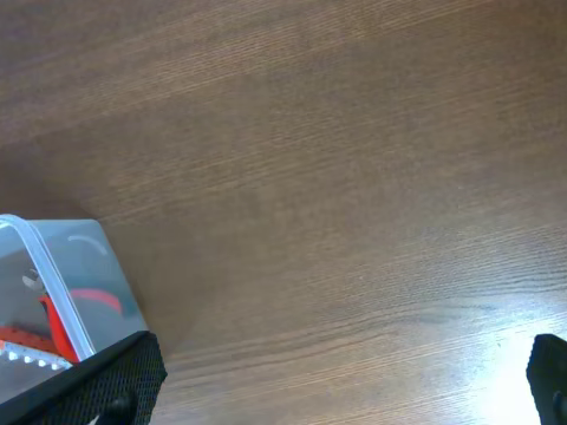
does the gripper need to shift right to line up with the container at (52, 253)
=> no
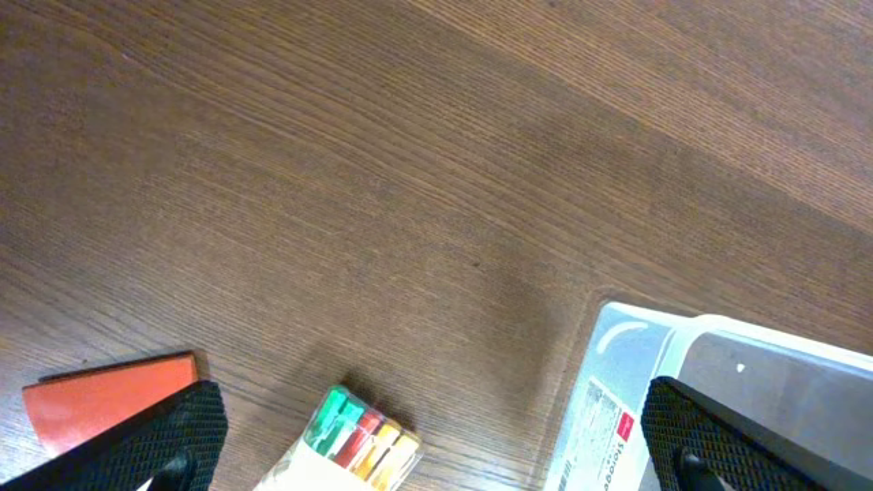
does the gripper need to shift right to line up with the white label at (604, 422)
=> yes
